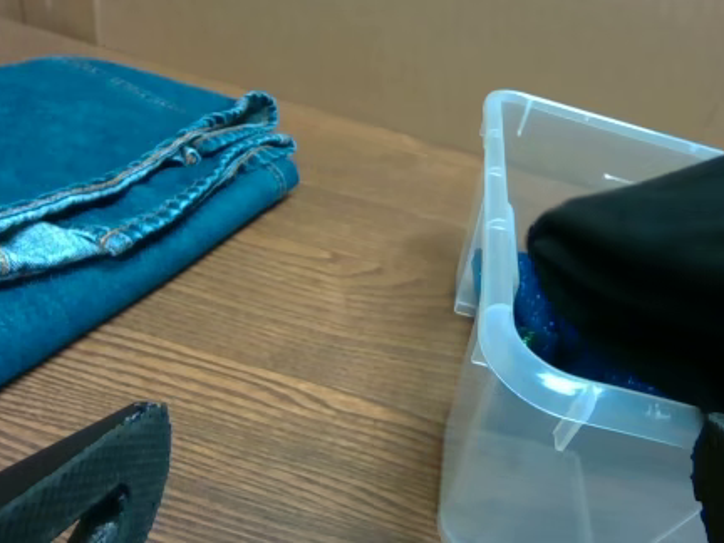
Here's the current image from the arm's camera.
Q: Does the blue cloth located at (37, 240) have to be shifted right or left in the frame to come in line with the gripper?
Options: right | left
A: right
Q: Toward the blue cloth located at (37, 240) in the image: is the container located at (567, 460) moved up or down?
Options: down | up
A: up
Q: Quick one: is the container located at (567, 460) right or left of the gripper in the frame?
Options: left | right
A: right
Q: Tell me whether the container located at (567, 460) has to head closer to the camera or farther from the camera to reach the blue cloth located at (37, 240).
Options: closer | farther
A: farther
